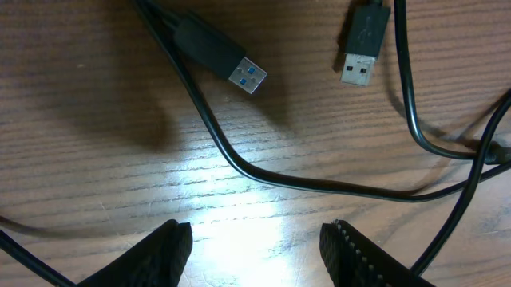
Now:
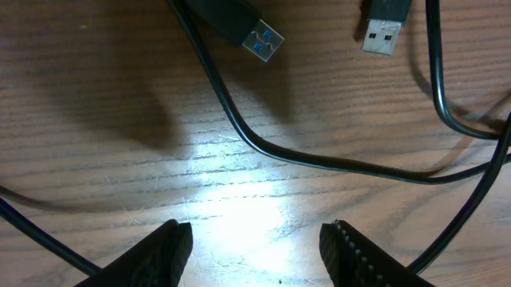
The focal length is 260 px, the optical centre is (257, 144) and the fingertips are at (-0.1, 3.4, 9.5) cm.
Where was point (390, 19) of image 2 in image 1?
[364, 54]
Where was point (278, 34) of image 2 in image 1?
[261, 69]
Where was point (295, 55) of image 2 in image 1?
[278, 86]
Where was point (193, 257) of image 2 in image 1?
[185, 278]
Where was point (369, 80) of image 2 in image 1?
[349, 107]
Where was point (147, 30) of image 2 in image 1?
[140, 67]
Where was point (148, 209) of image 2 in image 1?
[142, 233]
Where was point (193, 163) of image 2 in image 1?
[185, 188]
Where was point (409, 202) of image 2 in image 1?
[395, 220]
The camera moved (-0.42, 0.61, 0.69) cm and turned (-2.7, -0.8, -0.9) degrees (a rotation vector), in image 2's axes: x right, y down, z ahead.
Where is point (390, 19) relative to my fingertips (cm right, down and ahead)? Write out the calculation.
Match in image 1: (364, 54)
Lens distortion: small
Corrected for the turn = (364, 54) rotated by (2.7, 0.8, 0.9) degrees = (372, 41)
Parallax in y = 41 - 19 = 22 px
Pixels from centre = 41 - 144 = -103 px
Depth = (focal length · move down - pixels from centre · move ahead) / parallax = (260 · 0.61 - (-103) · 0.69) / 22 = (158.6 - (-71.07)) / 22 = 229.67 / 22 = 10.4 cm
Right of the camera = (x - centre x) · depth / focal length = (390 - 257) · 10.4 / 260 = 5.3 cm
Down from the camera = (y - centre y) · depth / focal length = (19 - 144) · 10.4 / 260 = -5.0 cm
Offset = (right, down, depth) - fingertips = (5.3, -5.0, 10.4) - (-0.1, 3.4, 9.5) = (5.4, -8.4, 0.9) cm
Is that point where the fingertips would close? no
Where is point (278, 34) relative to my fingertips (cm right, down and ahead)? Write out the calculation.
Match in image 1: (261, 69)
Lens distortion: small
Corrected for the turn = (261, 69) rotated by (2.7, 0.8, 0.9) degrees = (266, 56)
Parallax in y = 56 - 34 = 22 px
Pixels from centre = 56 - 144 = -88 px
Depth = (focal length · move down - pixels from centre · move ahead) / parallax = (260 · 0.61 - (-88) · 0.69) / 22 = (158.6 - (-60.72)) / 22 = 219.32 / 22 = 10.0 cm
Right of the camera = (x - centre x) · depth / focal length = (278 - 257) · 10.0 / 260 = 0.8 cm
Down from the camera = (y - centre y) · depth / focal length = (34 - 144) · 10.0 / 260 = -4.2 cm
Offset = (right, down, depth) - fingertips = (0.8, -4.2, 10.0) - (-0.1, 3.4, 9.5) = (0.9, -7.6, 0.5) cm
Is that point where the fingertips would close? no
